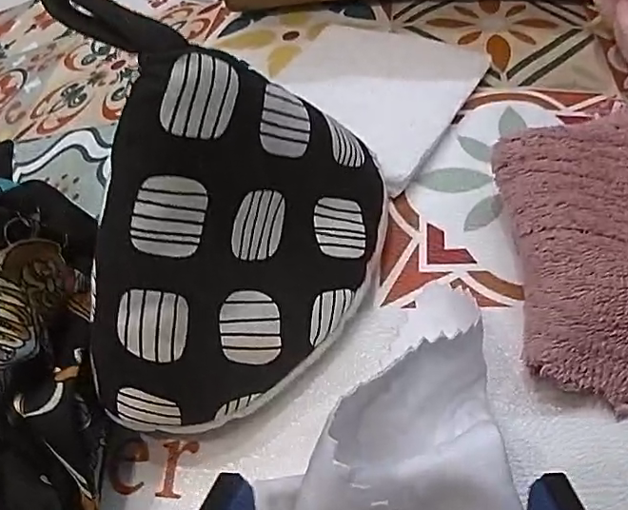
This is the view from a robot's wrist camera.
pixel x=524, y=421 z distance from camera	13 cm
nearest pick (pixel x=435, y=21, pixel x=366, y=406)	pixel x=366, y=406
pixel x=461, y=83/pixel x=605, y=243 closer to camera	pixel x=605, y=243
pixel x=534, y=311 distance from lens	14 cm
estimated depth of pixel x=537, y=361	13 cm
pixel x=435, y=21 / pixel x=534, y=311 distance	16 cm
